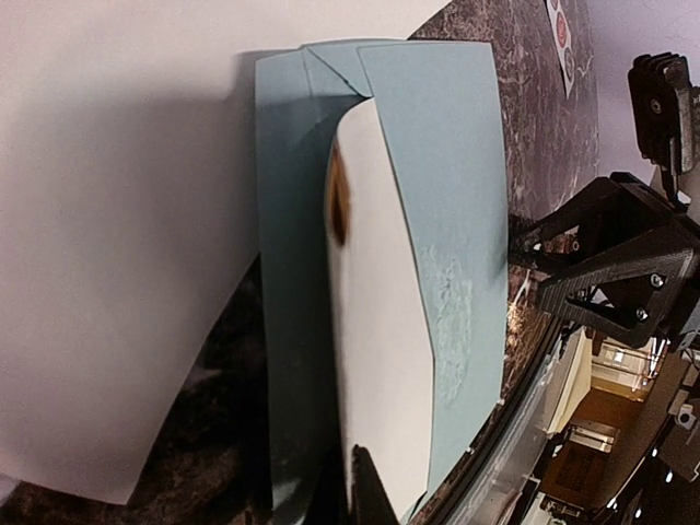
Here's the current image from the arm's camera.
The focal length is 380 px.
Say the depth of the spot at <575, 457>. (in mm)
Roughly 4620mm from the viewpoint.
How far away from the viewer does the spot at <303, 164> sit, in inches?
Roughly 3.1in.
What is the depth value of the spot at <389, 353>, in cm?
Roughly 11.3cm from the viewpoint.
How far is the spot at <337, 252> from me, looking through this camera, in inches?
It's 3.3in away.
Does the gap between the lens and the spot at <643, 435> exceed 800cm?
no
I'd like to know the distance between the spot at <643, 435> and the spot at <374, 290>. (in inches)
About 263.2in.
